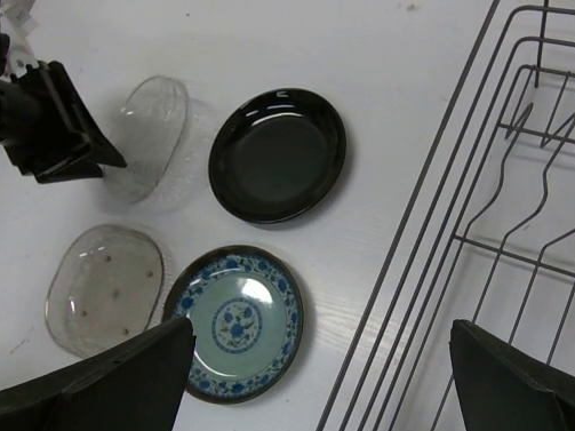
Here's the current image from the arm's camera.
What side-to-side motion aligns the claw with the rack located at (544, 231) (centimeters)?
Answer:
17.8 centimeters to the right to line up with the rack located at (544, 231).
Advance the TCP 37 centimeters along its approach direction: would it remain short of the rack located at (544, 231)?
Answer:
No
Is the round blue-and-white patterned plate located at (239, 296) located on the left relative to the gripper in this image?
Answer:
Yes
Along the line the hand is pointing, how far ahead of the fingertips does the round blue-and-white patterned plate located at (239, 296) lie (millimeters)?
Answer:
The round blue-and-white patterned plate located at (239, 296) is 180 millimeters ahead.
